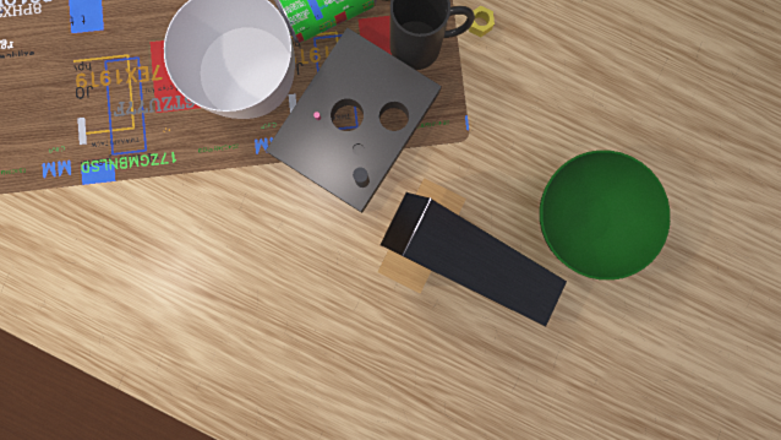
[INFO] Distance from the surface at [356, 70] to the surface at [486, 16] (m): 0.20
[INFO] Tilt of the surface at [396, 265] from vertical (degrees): 90
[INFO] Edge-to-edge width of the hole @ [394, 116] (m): 0.04
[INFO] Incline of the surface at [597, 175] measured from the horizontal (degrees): 43
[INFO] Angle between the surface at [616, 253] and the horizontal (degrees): 45
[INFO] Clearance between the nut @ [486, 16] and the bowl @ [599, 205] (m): 0.21
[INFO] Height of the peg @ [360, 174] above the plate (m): 0.05
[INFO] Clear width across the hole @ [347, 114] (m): 0.04
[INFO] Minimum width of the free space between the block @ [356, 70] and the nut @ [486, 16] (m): 0.10
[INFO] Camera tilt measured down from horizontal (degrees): 86
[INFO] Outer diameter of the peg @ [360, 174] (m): 0.02
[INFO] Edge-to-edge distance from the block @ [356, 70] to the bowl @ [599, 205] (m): 0.18
